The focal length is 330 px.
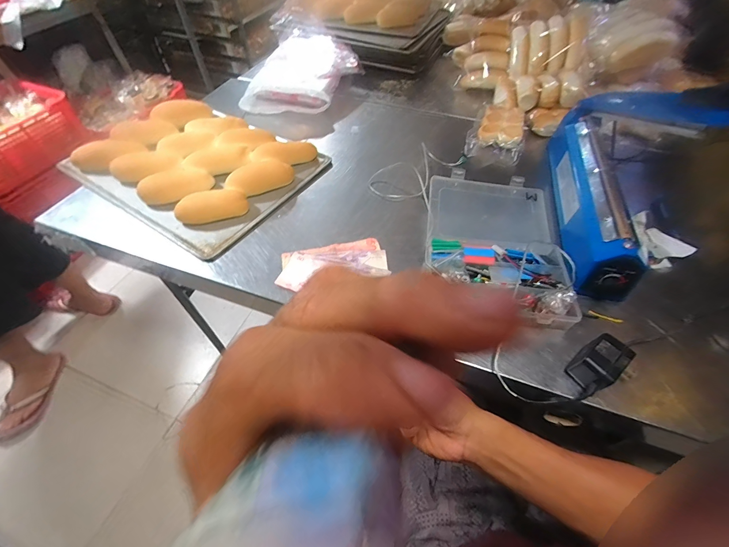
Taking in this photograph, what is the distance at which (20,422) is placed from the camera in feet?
3.348

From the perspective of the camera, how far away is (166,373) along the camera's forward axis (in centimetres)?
115.6

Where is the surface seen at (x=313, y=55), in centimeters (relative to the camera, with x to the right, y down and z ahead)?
(-13.3, -56.9, 85.9)

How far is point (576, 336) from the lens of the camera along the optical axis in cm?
44.6

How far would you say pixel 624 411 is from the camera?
1.257ft

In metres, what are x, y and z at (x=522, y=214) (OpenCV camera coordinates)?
(0.269, -0.101, 0.561)

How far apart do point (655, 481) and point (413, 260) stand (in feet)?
1.191

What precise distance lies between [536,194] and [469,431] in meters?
0.437

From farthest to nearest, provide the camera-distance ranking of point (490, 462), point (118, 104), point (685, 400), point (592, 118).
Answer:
point (118, 104) → point (592, 118) → point (685, 400) → point (490, 462)

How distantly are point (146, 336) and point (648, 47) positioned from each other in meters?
1.708

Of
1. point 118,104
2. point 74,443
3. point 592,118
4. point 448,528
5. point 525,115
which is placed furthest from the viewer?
point 118,104

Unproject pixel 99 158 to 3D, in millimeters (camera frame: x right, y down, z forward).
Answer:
(-521, -226, 646)

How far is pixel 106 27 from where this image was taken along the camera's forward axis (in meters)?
1.600

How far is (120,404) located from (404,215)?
44.91 inches

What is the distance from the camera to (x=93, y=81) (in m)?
1.645

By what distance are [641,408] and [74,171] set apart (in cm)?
100.7

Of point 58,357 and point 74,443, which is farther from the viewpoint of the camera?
point 58,357

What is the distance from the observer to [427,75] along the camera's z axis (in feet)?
3.047

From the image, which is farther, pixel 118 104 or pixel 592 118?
pixel 118 104

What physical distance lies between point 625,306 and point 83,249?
2.895 feet

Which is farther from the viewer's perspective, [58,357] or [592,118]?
[58,357]

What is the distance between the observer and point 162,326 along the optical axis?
1253 mm

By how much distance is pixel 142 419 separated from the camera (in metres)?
1.051
